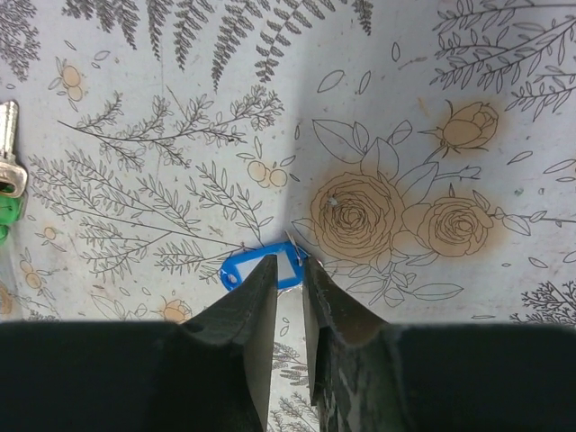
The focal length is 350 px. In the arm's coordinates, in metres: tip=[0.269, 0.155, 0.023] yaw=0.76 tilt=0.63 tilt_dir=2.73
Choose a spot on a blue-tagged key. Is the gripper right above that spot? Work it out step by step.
Blue-tagged key: pixel (238, 265)
Where the gripper would land: (299, 250)
Error right in the picture: about -0.031 m
Error up in the picture: about -0.012 m
Picture right, in the arm's axes = (cos(yaw), sin(yaw)) = (cos(0.76), sin(0.76)) = (0.725, 0.689)
Picture up, in the arm's axes = (-sin(yaw), cos(yaw)) = (-0.689, 0.725)
Move = error right * picture right + error up * picture up = -0.031 * (0.725, 0.689) + (-0.012) * (-0.689, 0.725) = (-0.014, -0.030) m
Goal = tip + move = (0.269, 0.155) + (-0.014, -0.030) = (0.255, 0.125) m
Distance to move = sqrt((-0.014)^2 + (-0.030)^2) = 0.033 m
Lined up (within 0.02 m)? 0.033 >= 0.02, so no
